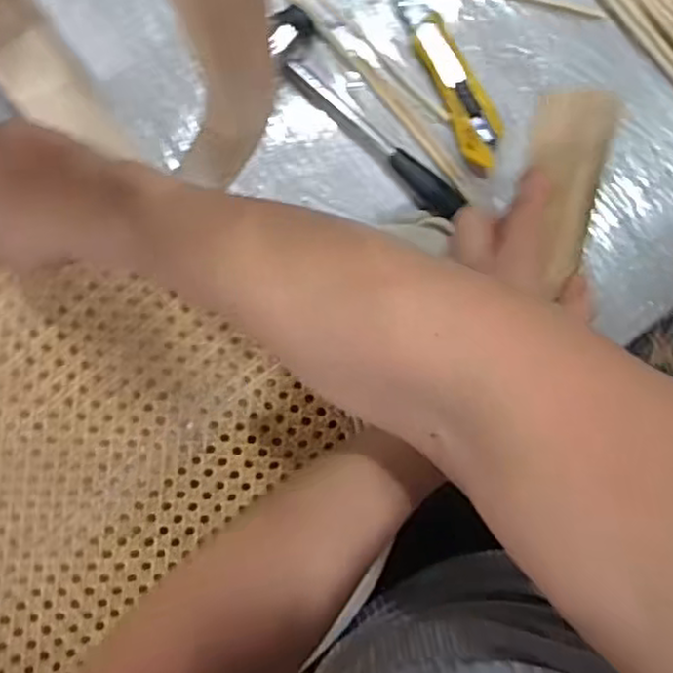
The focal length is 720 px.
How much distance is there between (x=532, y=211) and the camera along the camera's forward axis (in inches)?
17.73

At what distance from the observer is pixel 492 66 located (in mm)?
599

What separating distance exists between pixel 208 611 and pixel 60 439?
230 mm

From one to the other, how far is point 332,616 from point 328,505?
0.054 m

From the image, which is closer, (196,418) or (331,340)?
(331,340)

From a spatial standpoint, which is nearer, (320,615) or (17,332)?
(320,615)

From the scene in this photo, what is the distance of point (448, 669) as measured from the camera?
0.366m

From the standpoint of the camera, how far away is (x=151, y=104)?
1.979ft

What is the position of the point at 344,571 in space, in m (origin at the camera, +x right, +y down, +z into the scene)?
(0.004, 0.119, 0.380)

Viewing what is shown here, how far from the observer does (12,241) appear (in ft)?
1.374

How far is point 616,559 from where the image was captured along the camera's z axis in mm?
242

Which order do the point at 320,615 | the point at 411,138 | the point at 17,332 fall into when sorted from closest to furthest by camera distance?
the point at 320,615 → the point at 17,332 → the point at 411,138

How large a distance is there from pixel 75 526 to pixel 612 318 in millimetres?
469

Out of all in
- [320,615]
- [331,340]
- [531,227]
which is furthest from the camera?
[531,227]

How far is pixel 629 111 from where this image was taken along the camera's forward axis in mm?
604

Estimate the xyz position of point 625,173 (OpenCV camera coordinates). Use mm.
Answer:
(251, -143, 616)

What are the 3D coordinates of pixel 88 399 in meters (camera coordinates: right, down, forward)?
(-0.181, 0.044, 0.524)

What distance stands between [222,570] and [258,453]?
0.183 m

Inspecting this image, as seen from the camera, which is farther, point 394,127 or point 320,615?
point 394,127

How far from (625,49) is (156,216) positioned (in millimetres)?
452

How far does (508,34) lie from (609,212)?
0.176 metres

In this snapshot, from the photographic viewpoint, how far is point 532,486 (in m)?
0.266

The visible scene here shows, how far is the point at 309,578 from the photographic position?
0.371m
